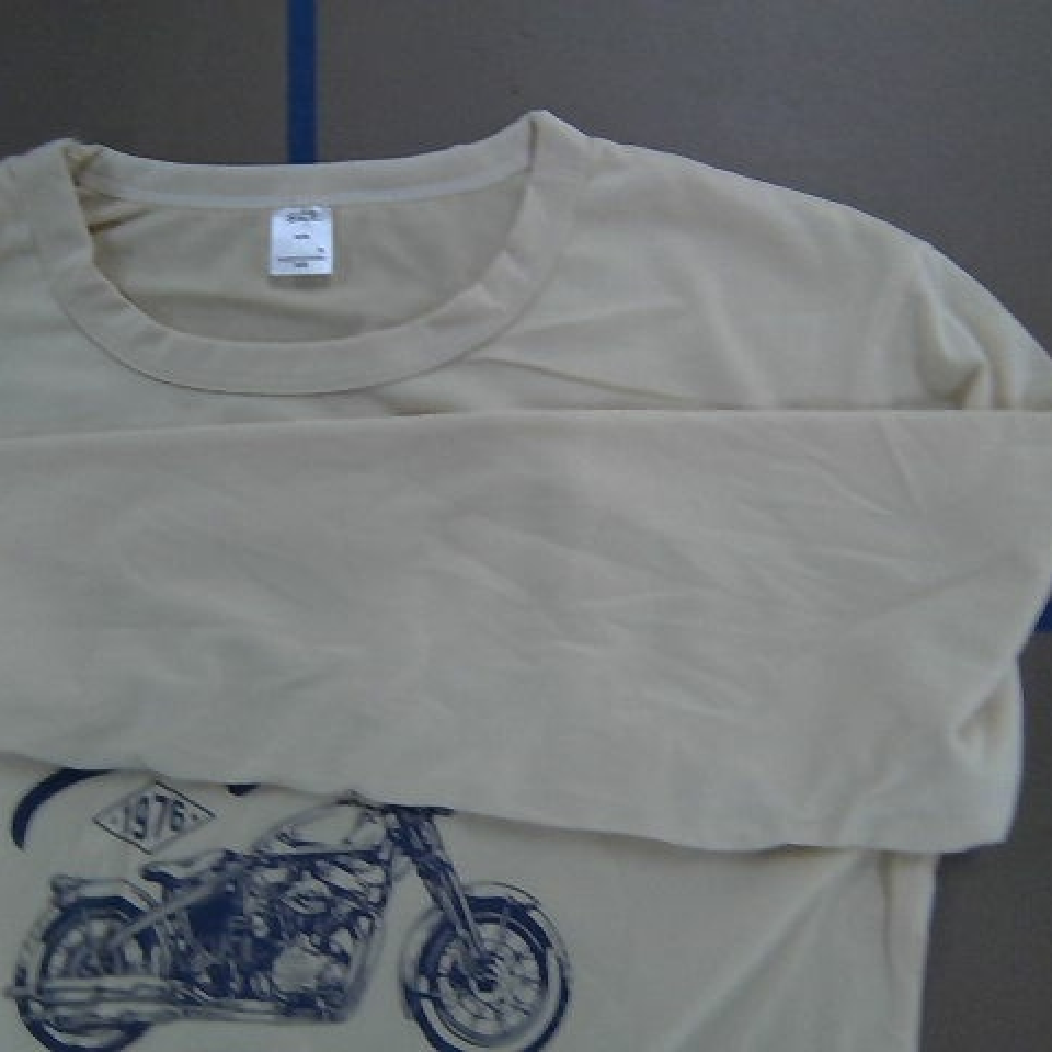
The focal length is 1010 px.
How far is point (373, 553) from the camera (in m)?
0.33
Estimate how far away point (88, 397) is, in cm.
34.6
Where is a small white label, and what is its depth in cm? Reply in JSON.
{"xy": [301, 231], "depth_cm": 34.7}
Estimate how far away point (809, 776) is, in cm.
30.5
